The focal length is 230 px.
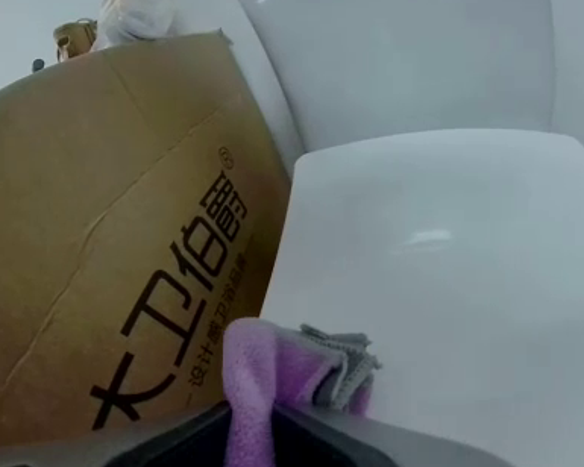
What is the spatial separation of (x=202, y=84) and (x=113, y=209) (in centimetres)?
24.7

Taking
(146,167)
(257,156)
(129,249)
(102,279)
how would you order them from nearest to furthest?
(102,279)
(129,249)
(146,167)
(257,156)

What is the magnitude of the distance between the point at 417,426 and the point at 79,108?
312 millimetres

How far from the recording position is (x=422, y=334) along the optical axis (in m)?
0.12

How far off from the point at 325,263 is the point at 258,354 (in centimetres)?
9.7

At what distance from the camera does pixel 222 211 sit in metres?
0.30

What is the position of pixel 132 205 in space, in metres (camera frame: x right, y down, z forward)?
(-0.139, -0.032, 0.178)

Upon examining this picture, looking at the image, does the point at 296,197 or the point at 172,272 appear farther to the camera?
the point at 296,197

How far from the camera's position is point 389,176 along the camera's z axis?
0.22m

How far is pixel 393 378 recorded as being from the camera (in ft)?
0.35

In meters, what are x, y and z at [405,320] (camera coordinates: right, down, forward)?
(0.072, 0.050, 0.130)

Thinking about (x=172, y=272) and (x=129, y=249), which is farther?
(x=172, y=272)

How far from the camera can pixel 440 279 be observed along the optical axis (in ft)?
0.46

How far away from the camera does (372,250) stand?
172 millimetres

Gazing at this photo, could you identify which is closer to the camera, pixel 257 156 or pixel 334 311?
pixel 334 311

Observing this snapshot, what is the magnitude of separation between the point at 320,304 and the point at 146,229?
0.17m

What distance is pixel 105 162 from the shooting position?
156 mm

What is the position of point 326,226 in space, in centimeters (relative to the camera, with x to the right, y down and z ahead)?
(3.0, -0.6, 20.4)

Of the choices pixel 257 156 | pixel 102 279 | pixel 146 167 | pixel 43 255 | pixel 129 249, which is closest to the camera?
pixel 43 255

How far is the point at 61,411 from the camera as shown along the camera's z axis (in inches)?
2.97

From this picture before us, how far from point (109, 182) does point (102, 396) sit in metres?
0.18

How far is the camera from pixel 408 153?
0.23 meters

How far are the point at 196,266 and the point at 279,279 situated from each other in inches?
4.42
